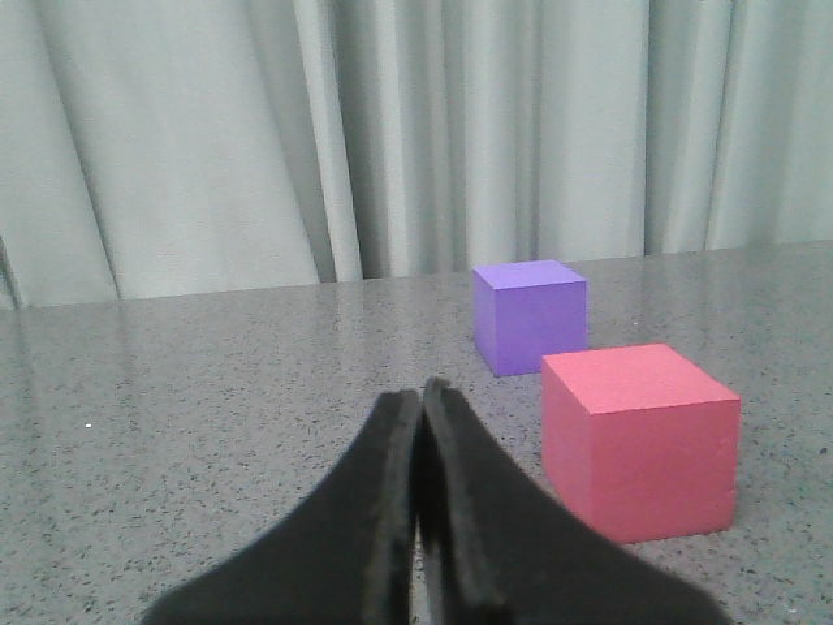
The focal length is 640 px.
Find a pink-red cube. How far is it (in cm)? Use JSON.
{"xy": [641, 429], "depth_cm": 24.1}
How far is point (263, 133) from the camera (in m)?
0.618
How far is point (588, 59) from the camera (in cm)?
63.5
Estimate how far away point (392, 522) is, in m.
0.075
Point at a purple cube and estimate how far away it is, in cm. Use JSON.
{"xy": [530, 305], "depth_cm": 40.1}
